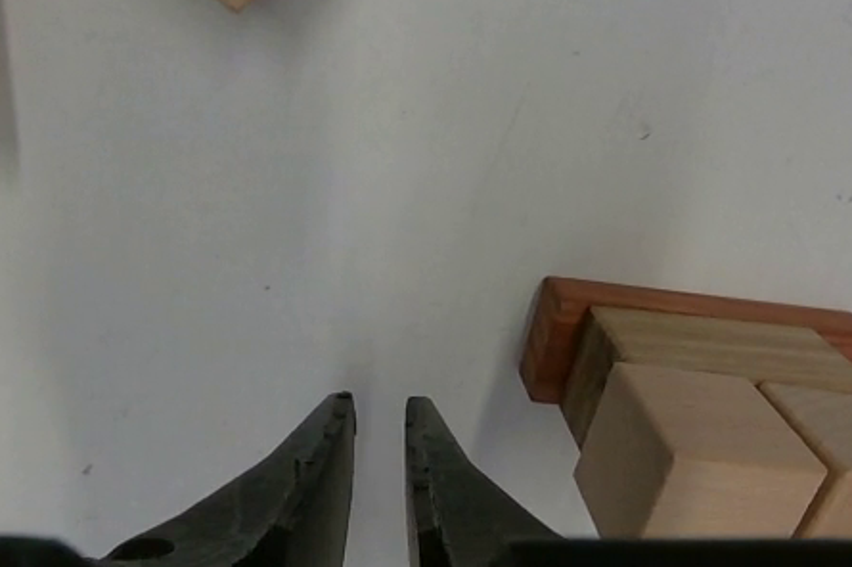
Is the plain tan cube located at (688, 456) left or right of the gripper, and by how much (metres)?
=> right by 0.053 metres
